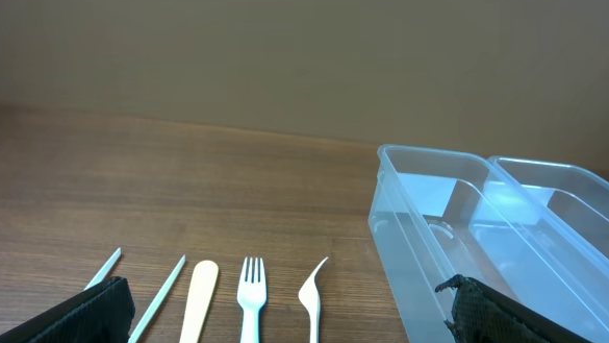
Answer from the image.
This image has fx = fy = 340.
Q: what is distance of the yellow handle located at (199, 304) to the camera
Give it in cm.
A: Roughly 28.2 cm
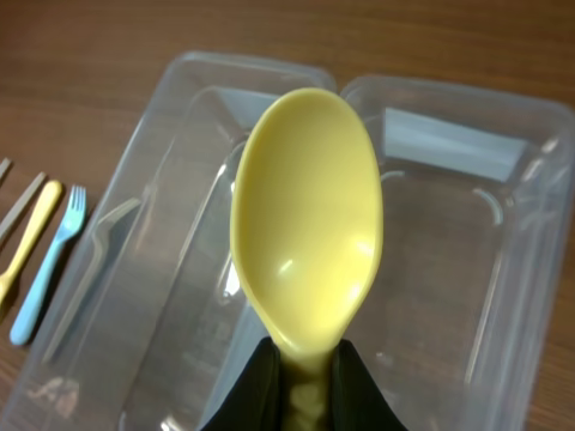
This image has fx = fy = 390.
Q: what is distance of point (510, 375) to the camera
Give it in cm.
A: Roughly 24.9 cm
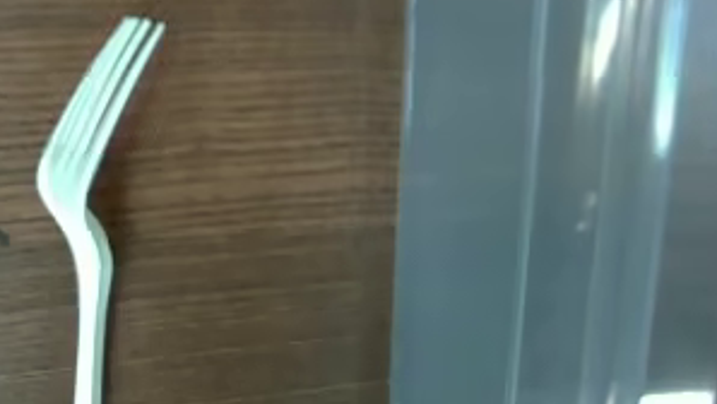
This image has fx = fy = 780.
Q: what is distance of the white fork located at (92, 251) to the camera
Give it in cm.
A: Roughly 18.4 cm
